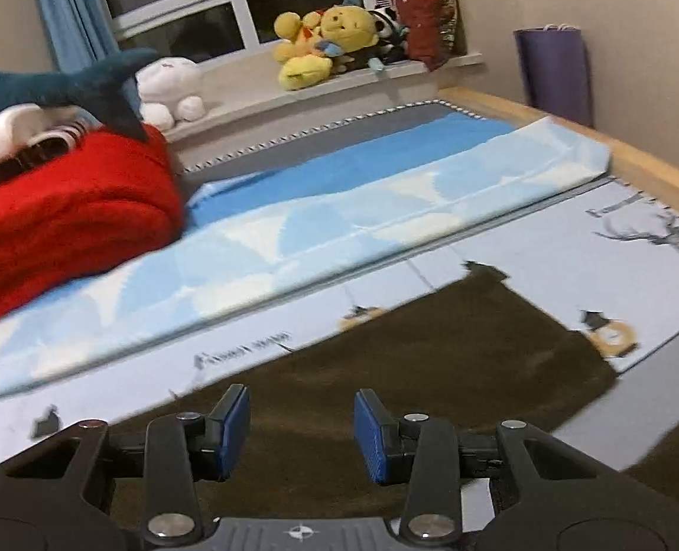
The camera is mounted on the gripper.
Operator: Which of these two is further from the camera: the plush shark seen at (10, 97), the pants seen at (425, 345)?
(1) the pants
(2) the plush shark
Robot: (2) the plush shark
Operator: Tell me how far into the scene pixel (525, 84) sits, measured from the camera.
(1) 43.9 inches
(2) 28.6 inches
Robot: (1) 43.9 inches
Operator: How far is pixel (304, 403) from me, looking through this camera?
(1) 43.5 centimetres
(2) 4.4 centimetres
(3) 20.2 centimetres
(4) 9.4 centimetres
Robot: (1) 43.5 centimetres
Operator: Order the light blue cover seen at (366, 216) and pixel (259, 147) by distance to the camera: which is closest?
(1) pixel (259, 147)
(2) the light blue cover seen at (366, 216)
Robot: (2) the light blue cover seen at (366, 216)
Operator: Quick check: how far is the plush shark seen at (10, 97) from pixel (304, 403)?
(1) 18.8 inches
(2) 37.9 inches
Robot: (2) 37.9 inches
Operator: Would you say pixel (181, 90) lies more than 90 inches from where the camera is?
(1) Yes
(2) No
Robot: (2) No
